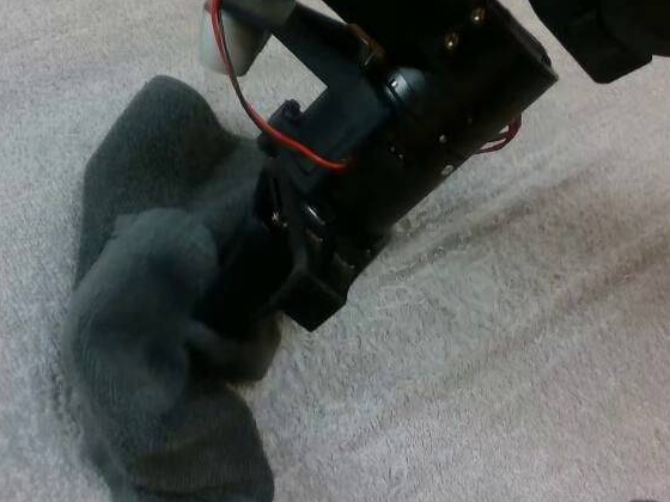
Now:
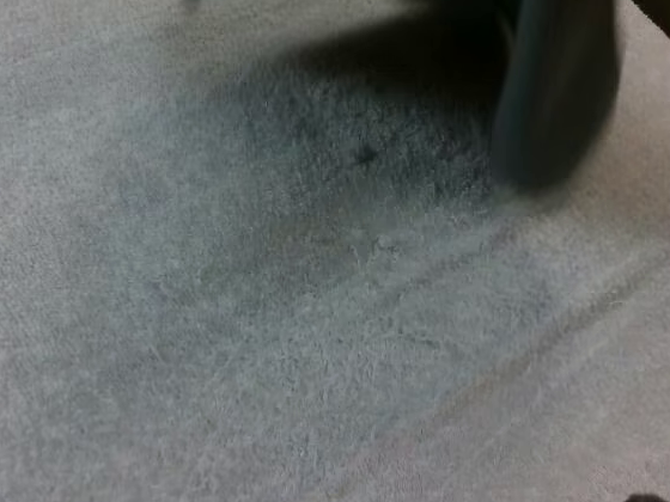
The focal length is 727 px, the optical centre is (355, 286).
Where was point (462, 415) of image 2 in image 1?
[473, 378]
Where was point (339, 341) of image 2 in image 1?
[355, 304]
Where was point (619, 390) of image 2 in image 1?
[630, 360]
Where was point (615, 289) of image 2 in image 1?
[630, 263]
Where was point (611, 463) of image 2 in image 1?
[621, 430]
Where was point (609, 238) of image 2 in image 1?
[625, 213]
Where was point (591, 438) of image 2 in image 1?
[601, 405]
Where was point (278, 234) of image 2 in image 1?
hidden
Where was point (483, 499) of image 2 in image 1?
[492, 458]
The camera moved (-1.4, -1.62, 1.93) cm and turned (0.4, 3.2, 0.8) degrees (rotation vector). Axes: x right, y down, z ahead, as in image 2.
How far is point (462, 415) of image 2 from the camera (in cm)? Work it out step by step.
Match in image 1: (473, 378)
Lens distortion: small
With the camera's turn undone = (473, 378) rotated by (-0.4, -3.2, -0.8) degrees = (433, 381)
Parallax in y = 381 - 415 = -34 px
Pixels from centre = 381 - 286 = 95 px
Depth = (focal length × move down - pixels from centre × move ahead) / parallax = (727 × (-1.62) - 95 × 1.93) / (-34) = (-1177.74 - 183.35) / (-34) = -1361.09 / (-34) = 40.0 cm
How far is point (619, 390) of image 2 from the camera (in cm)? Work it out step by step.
Match in image 1: (630, 360)
Lens distortion: small
With the camera's turn undone = (630, 360) rotated by (-0.4, -3.2, -0.8) degrees = (586, 360)
Parallax in x = 586 - 619 = -33 px
Pixels from centre = 586 - 355 = 231 px
Depth = (focal length × move right - pixels from centre × move ahead) / parallax = (727 × (-1.4) - 231 × 1.93) / (-33) = (-1017.8 - 445.83) / (-33) = -1463.63 / (-33) = 44.4 cm
